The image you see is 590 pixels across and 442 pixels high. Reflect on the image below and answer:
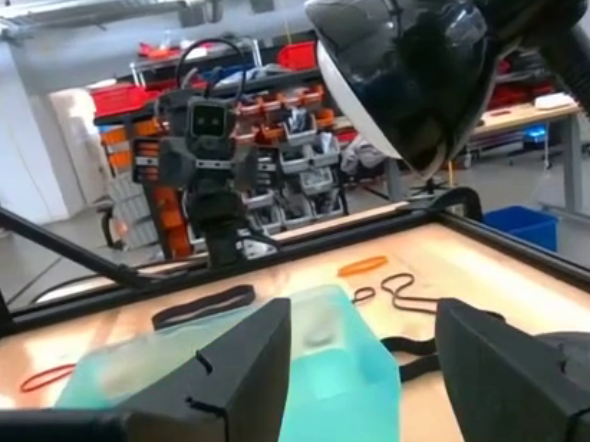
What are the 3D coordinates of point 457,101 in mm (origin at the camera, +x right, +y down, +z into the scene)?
(89, -65, 252)

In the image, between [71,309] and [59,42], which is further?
[59,42]

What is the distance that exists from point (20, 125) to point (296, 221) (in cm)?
402.8

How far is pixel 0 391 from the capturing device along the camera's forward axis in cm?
54.3

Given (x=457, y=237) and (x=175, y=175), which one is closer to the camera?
(x=175, y=175)

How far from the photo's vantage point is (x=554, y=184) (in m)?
3.471

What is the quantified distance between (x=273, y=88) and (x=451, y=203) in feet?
5.819

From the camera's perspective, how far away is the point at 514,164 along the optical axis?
173.88 inches

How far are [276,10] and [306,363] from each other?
201.42 inches

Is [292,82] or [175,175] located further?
[292,82]

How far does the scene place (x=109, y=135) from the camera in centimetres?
272.0

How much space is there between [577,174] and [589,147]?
1.645 metres

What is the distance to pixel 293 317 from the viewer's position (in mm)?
465

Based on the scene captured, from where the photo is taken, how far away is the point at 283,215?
2.502 metres

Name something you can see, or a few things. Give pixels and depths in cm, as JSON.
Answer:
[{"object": "desk lamp", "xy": [428, 62], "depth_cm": 24.7}]

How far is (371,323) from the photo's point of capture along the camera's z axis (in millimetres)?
505

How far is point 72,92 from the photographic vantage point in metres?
5.201

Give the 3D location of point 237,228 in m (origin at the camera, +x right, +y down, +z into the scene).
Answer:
(-0.093, 0.014, 0.767)
